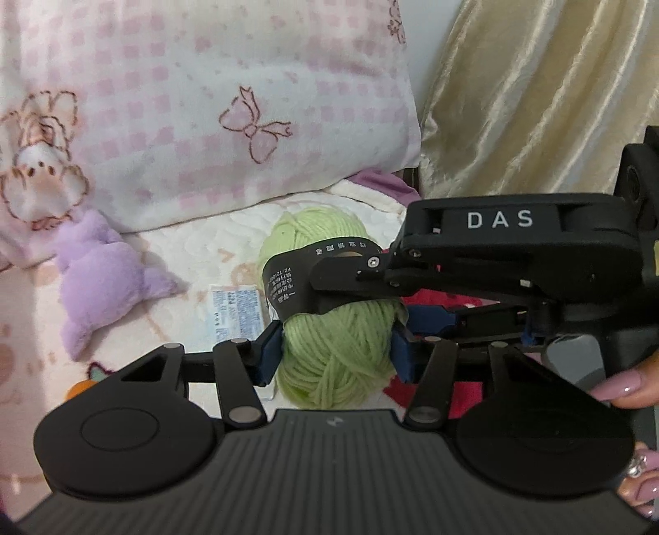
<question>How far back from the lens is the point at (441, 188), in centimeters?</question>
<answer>71.1</answer>
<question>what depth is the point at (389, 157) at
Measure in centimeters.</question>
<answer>38.6</answer>
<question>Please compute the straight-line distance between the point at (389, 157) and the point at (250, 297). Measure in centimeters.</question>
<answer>26.1</answer>
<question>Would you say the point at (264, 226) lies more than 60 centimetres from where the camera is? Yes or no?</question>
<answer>No</answer>
